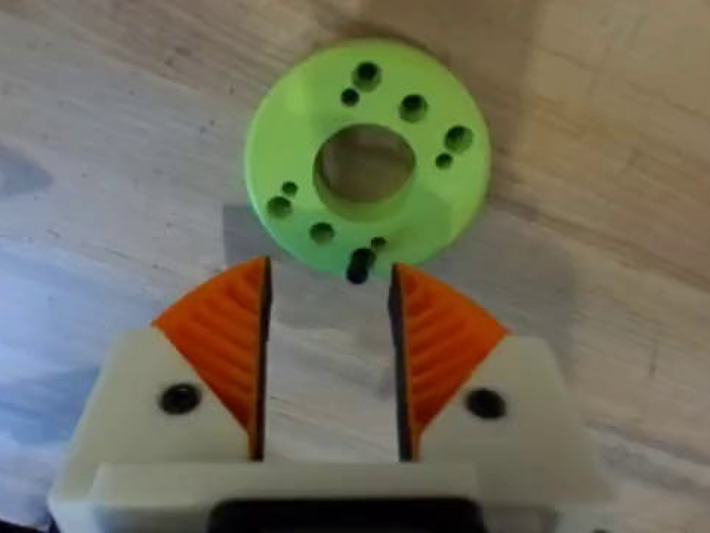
Question: Work out which of the green disc at <366, 154> and the point at <17, 372> is closer to the camera.
Answer: The green disc at <366, 154> is nearer.

Question: Note to self: check how much farther the point at <644, 396> is from the camera than the point at <31, 199>.
Answer: 2.0 inches farther.

Question: Give me the range from the camera to the point at <77, 279>.
Answer: Depth: 9.5 inches.

Question: dist the point at <17, 372> to the green disc at <366, 154>?
Answer: ~8.4 inches

